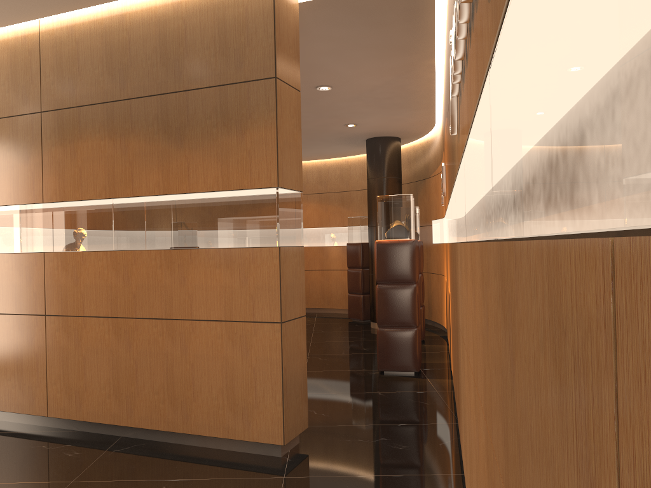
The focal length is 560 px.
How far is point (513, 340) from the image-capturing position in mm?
971

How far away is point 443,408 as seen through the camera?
4.95 meters

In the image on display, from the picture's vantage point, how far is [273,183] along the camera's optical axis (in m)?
3.83

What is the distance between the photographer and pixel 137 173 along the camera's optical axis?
4.26m

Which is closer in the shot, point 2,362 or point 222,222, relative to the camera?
point 222,222

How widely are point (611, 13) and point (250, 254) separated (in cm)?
356

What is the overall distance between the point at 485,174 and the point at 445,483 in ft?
8.25

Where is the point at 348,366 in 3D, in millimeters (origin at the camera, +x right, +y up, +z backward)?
(271, -1467, -6759)

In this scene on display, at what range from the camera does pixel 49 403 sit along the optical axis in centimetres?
460

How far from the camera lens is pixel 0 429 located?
15.2ft

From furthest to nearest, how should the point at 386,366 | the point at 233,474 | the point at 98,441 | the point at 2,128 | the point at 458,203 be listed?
the point at 386,366 → the point at 2,128 → the point at 98,441 → the point at 233,474 → the point at 458,203

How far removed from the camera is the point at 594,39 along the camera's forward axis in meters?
0.46

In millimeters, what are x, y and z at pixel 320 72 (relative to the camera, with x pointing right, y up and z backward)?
(-58, 1839, -6030)

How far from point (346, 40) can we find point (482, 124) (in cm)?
392

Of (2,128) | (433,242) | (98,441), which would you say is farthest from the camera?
(433,242)

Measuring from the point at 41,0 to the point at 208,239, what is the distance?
218 cm

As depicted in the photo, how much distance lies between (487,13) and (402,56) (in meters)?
4.55

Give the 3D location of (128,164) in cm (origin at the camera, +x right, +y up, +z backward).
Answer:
(-150, 61, -428)

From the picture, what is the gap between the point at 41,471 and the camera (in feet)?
12.2

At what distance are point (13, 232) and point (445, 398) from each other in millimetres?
4083

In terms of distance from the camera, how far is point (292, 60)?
4.07 m

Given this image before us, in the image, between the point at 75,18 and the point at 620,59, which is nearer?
the point at 620,59

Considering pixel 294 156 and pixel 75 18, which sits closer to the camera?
pixel 294 156
